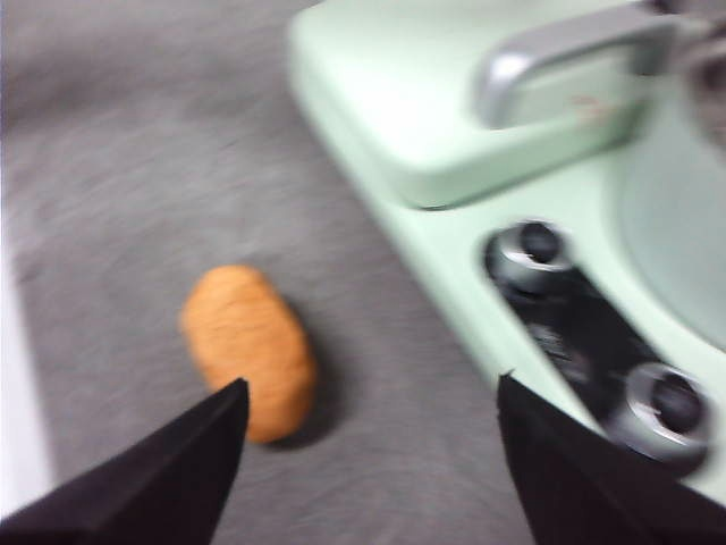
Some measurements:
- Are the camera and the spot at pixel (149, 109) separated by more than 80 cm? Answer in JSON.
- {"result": false}
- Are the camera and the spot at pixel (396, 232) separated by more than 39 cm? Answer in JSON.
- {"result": false}
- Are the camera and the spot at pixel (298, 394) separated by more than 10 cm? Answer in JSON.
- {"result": true}
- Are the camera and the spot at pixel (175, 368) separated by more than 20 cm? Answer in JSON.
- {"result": true}
